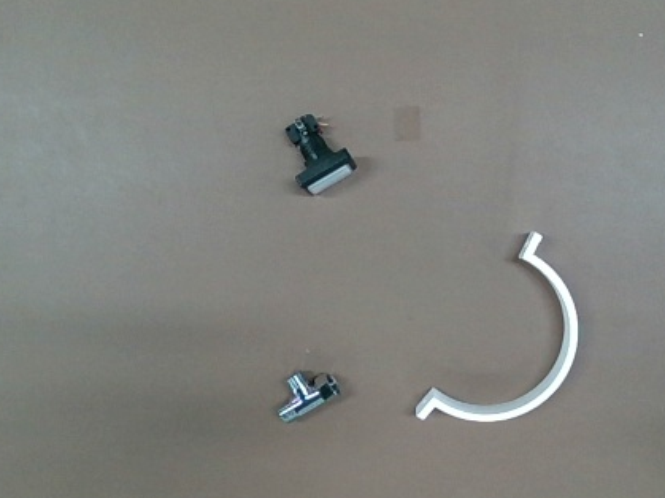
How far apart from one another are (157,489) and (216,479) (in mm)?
59

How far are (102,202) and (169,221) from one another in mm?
64

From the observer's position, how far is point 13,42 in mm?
594

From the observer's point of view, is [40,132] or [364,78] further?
[40,132]

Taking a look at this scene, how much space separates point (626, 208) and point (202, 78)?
393 millimetres

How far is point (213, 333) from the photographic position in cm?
57.8

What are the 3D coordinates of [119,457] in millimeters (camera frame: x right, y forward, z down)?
(-203, 593, 200)

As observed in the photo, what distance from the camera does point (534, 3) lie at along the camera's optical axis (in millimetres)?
532

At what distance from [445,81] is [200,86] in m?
0.217

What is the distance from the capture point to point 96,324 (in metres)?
0.592

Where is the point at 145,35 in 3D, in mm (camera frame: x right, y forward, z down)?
(-164, 578, -188)

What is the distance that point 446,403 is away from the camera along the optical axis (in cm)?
53.8

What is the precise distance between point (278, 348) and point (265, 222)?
0.115 m

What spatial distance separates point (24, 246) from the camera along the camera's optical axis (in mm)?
599

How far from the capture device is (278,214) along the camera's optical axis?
0.566m

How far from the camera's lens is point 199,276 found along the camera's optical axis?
578 mm

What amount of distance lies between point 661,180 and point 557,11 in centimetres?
17.1

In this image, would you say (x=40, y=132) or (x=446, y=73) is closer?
(x=446, y=73)

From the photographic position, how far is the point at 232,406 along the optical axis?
1.893 feet

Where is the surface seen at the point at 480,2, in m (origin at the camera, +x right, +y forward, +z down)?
(0.128, 0.538, -0.212)

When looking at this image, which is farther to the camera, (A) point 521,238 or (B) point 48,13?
(B) point 48,13
